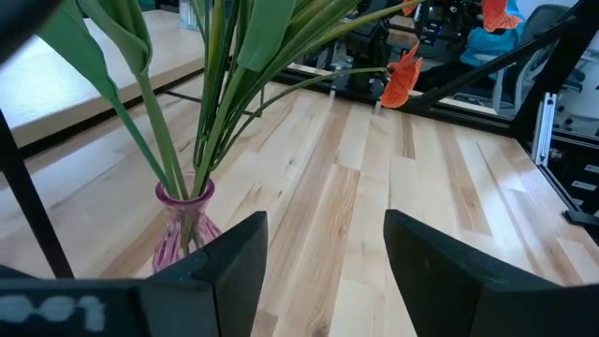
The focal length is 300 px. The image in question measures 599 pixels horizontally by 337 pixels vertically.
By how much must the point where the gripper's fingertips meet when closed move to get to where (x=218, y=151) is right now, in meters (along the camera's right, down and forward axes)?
(-0.060, -0.031, 0.073)

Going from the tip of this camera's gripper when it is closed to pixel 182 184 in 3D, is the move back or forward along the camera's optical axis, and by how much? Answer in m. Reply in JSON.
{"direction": "forward", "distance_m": 0.084}

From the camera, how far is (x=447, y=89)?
0.657m

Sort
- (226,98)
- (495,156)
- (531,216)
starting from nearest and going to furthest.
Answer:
(226,98), (531,216), (495,156)

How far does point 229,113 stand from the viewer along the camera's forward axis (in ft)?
0.526

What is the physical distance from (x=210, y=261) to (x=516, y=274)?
2.53 inches

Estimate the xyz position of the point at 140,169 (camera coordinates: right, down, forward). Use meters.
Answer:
(-0.206, -0.002, 0.387)

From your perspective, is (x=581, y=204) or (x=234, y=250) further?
(x=581, y=204)

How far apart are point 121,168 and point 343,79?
0.533m

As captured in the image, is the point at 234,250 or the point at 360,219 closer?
the point at 234,250

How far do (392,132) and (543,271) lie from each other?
0.328m

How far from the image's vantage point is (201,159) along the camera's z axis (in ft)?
0.604

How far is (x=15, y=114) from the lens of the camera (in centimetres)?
17.8

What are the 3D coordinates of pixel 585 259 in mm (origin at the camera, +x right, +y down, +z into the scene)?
(347, 108, 367)

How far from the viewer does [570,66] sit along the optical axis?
565mm

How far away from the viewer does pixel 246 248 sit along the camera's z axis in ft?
0.249

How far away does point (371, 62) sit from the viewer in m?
0.655

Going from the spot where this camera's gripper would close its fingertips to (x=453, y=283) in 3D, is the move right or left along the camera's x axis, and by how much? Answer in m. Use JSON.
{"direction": "right", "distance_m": 0.024}

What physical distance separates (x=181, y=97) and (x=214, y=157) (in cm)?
45.4

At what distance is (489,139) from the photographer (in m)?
0.639

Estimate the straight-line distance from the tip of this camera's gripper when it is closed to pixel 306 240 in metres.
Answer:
0.227

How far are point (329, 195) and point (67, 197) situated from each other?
0.303 m

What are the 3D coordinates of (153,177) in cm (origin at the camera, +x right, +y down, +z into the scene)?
(-18.5, 0.7, 37.9)

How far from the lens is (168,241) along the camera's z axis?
0.721 ft

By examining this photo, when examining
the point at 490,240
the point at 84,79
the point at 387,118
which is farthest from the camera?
the point at 387,118

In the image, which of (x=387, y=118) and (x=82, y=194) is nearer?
(x=82, y=194)

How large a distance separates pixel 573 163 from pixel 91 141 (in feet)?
2.988
